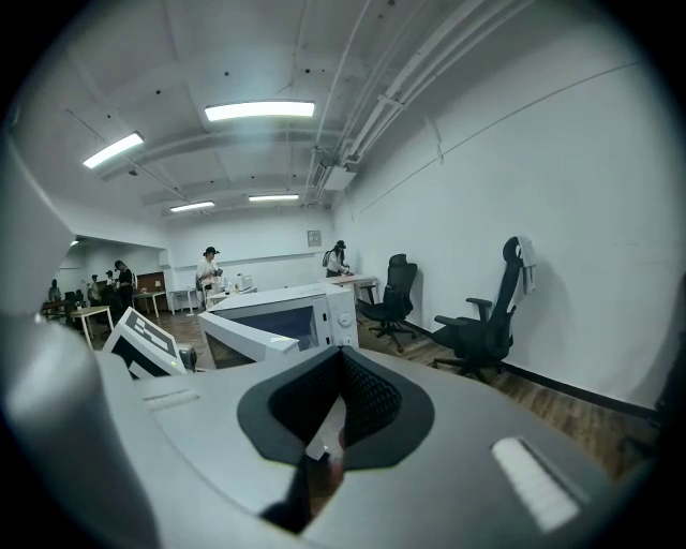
- How far does the surface at <226, 242> lie from the point of view of this shot?
- Around 14.7 feet
- Depth estimate for the surface at <449, 237>, please.
- Around 5.1 feet
- camera to the surface at <430, 234> distance pls
- Around 5.9 feet
